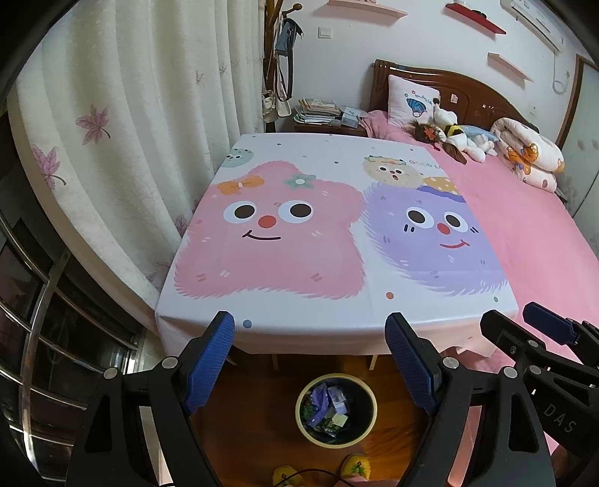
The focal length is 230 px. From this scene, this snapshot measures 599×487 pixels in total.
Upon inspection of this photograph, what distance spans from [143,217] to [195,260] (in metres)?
0.144

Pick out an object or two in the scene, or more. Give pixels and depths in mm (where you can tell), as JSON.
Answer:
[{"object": "cartoon monster cloth", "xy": [300, 232], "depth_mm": 433}, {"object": "round dark bin", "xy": [369, 423], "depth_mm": 534}, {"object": "pink bed", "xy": [524, 225]}]

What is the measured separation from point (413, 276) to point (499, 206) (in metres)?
0.866

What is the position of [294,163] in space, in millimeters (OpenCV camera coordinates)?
(-43, -246, 591)

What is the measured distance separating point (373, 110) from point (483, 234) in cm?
135.3

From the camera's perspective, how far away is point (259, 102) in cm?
104.8

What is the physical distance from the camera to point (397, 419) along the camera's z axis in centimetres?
73.1

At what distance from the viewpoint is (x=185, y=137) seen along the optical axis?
0.478 m

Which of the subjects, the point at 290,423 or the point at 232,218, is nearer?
the point at 232,218

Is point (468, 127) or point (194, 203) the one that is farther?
point (468, 127)

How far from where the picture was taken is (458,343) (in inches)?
15.71

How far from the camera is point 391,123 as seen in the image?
3.977 ft

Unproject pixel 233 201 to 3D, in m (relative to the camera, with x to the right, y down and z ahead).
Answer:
(-0.172, -0.120, 0.489)

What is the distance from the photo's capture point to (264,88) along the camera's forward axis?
110.5 cm

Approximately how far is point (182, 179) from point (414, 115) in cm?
135.8

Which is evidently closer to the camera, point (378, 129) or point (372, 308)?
point (372, 308)

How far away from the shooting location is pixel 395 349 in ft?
0.352

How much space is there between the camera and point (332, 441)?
55.5 centimetres
